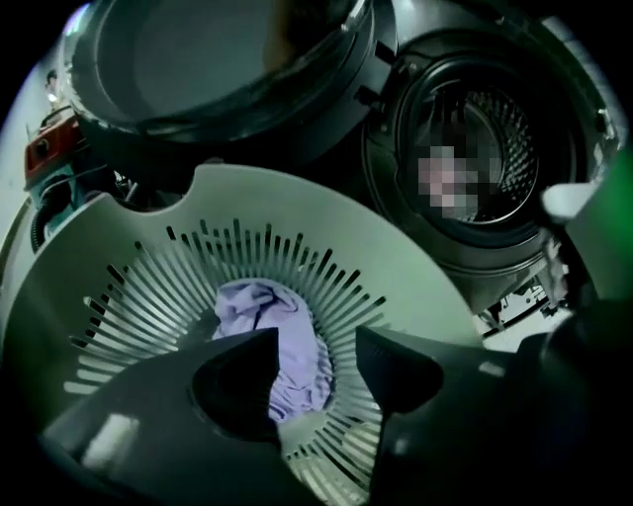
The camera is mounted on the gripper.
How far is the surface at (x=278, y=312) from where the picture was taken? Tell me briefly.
20.7cm or so.

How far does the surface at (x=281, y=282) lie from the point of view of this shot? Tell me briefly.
About 23.1cm from the camera.

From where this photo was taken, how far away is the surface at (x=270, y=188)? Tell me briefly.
Depth: 14.1cm.

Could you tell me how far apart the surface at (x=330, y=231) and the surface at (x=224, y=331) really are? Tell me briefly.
Around 20.9cm, point to point.

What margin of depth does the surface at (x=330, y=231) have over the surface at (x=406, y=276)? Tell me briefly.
The surface at (x=330, y=231) sits 2.8cm further back.

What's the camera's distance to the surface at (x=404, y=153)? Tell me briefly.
It's 22.2cm away.

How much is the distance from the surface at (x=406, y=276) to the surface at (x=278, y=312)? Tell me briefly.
17.3cm

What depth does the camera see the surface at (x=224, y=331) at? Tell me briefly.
Somewhere near 18.8cm.

